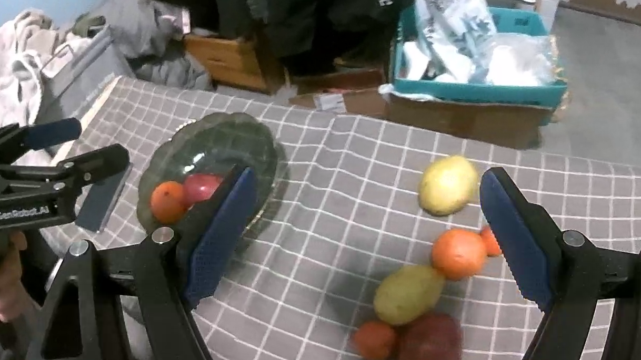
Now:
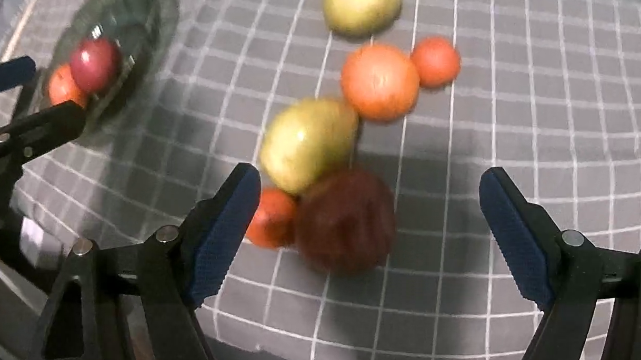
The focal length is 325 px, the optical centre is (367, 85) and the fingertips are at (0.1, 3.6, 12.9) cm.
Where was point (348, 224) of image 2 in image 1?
[429, 346]
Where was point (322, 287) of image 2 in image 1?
out of view
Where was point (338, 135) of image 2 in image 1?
[433, 293]
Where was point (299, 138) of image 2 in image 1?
[407, 294]
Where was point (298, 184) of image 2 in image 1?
[402, 322]
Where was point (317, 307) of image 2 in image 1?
out of view
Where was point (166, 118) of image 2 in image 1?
[286, 260]
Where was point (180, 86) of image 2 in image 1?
[298, 238]
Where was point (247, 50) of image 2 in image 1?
[354, 215]
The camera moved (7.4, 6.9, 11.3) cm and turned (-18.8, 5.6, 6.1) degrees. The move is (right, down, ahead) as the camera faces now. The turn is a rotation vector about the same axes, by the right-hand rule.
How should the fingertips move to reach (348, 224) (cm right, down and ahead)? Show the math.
Same point in image 1: (429, 346)
Lens distortion: too large to triangulate
Depth ≈ 17.4 cm
Right of the camera ≈ -1.1 cm
Down from the camera ≈ 8.0 cm
From the fingertips = (right, down, depth) - fingertips = (-1.1, 8.0, 17.4) - (0.1, 3.6, 12.9) = (-1.2, 4.4, 4.5) cm
Between the fingers? no
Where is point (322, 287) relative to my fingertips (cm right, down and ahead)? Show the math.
Same point in image 1: out of view, so can't triangulate
Depth ≈ 20.0 cm
Right of the camera ≈ -3.2 cm
Down from the camera ≈ 14.6 cm
From the fingertips = (right, down, depth) - fingertips = (-3.2, 14.6, 20.0) - (0.1, 3.6, 12.9) = (-3.3, 11.0, 7.1) cm
Between the fingers? no
